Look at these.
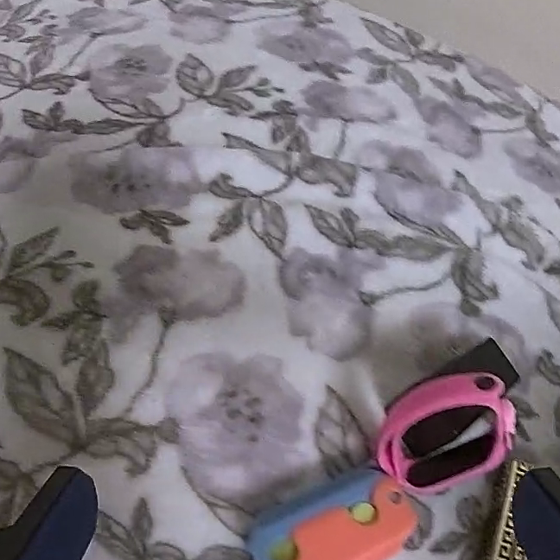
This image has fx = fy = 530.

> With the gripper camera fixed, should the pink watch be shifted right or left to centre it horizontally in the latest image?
left
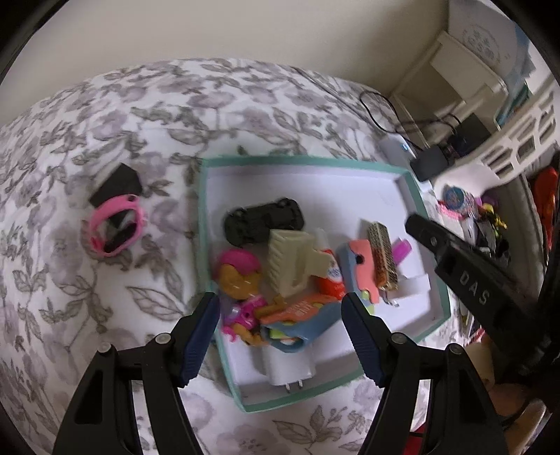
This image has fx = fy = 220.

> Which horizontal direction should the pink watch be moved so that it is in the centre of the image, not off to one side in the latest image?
right
